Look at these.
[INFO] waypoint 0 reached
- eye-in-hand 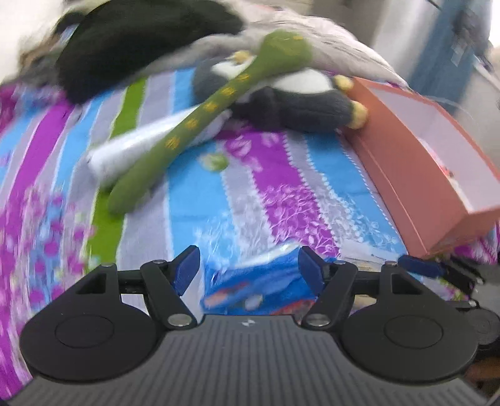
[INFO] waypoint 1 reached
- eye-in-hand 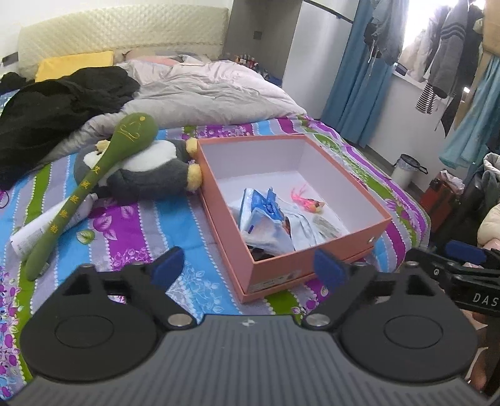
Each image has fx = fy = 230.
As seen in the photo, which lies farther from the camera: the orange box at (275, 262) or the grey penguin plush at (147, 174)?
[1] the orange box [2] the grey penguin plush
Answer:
2
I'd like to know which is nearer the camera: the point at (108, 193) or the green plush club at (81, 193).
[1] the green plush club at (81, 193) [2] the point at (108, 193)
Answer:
1
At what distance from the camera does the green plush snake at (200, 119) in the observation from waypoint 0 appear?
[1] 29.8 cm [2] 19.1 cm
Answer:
1
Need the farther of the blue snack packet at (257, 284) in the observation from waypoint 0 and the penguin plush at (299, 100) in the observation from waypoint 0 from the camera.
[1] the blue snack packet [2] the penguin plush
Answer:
2
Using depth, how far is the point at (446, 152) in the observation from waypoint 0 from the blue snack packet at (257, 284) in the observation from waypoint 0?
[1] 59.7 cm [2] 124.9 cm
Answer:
1
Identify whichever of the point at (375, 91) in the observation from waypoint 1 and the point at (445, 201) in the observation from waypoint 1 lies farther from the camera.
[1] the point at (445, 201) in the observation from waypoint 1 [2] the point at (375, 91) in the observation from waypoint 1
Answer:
2
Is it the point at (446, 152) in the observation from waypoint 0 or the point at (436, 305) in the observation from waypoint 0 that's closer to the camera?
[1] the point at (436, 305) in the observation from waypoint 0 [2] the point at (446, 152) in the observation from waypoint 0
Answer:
1
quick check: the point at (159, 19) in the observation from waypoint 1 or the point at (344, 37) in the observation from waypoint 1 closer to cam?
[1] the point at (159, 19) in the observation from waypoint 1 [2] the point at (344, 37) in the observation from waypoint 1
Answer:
1
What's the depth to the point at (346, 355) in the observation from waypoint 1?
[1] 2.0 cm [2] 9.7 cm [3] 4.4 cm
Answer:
3
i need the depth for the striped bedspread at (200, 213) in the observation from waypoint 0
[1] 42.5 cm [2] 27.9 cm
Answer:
2
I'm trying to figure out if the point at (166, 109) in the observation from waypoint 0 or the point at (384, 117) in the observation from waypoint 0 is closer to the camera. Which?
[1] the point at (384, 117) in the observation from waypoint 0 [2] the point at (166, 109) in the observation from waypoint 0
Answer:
1
